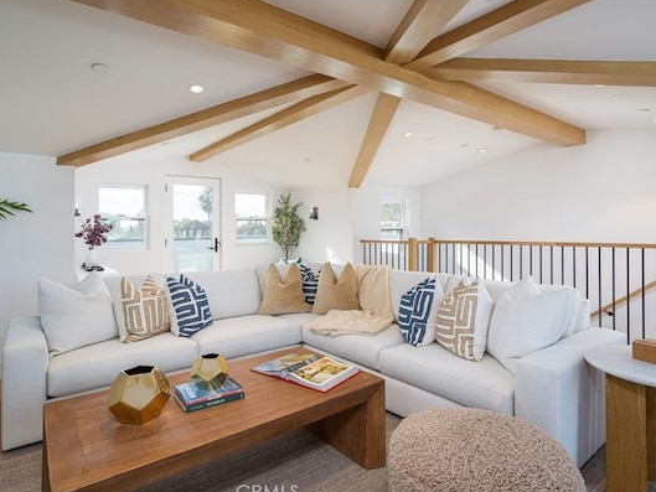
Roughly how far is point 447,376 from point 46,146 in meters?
3.72

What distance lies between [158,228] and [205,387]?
179 inches

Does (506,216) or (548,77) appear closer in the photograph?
(548,77)

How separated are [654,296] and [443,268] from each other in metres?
2.84

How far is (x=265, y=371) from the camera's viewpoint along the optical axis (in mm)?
2223

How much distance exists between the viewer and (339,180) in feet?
20.9

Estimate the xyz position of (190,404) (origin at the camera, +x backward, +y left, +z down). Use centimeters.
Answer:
(-178, 63, 72)

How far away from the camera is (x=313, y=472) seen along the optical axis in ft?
6.73

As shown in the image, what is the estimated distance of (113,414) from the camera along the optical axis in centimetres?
169

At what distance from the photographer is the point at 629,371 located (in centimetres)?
179

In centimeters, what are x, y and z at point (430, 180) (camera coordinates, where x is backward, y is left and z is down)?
(-720, -189, -121)

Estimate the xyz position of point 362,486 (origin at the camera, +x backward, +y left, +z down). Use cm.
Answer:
(-195, -17, 118)

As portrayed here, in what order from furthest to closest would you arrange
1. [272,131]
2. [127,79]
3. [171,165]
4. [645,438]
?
[171,165], [272,131], [127,79], [645,438]

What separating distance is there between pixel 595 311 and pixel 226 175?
575cm

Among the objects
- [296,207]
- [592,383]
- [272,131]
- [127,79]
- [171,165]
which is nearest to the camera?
[592,383]

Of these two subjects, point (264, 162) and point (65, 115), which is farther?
point (264, 162)

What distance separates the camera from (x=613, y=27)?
2.42 metres

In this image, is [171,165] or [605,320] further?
[171,165]

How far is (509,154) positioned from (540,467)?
5.83 m

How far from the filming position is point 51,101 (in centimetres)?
274

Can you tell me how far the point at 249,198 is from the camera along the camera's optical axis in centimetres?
704

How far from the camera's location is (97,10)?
2.02 metres

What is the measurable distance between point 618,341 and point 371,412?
157cm
